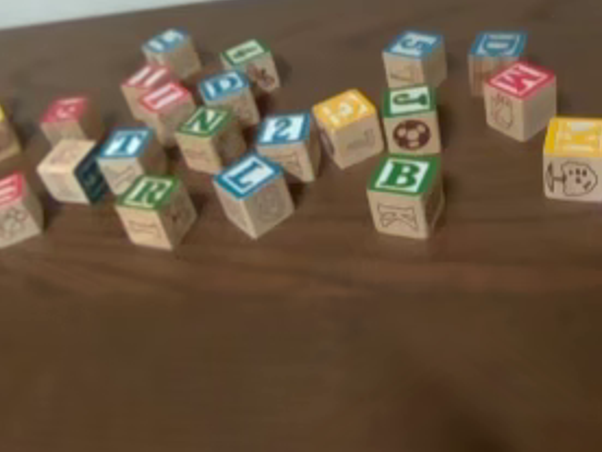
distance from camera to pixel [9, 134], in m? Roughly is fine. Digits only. 0.51
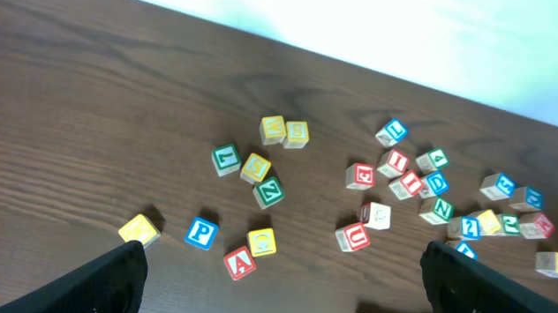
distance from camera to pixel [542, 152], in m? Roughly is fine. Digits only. 0.53
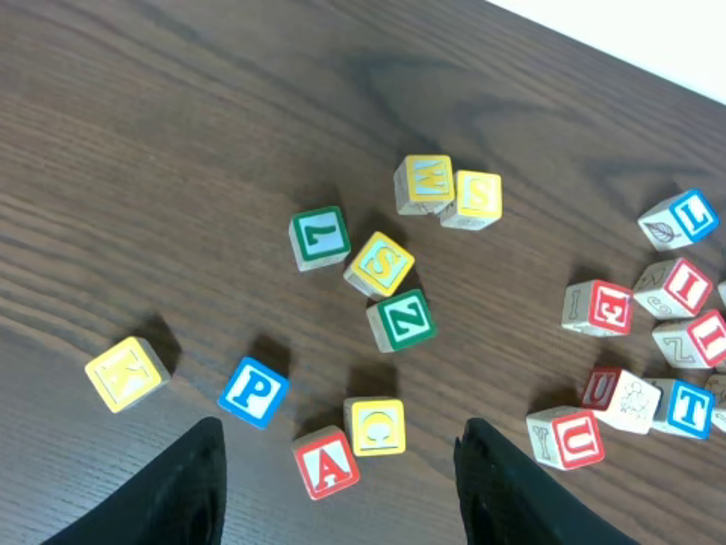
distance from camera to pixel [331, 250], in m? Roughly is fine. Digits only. 0.29
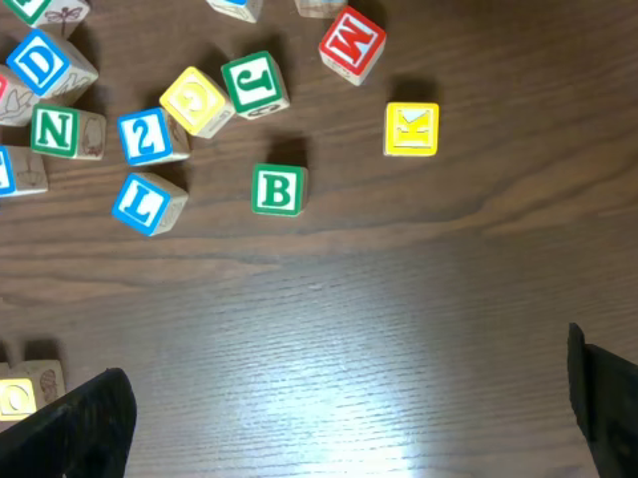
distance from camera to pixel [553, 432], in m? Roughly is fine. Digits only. 0.30
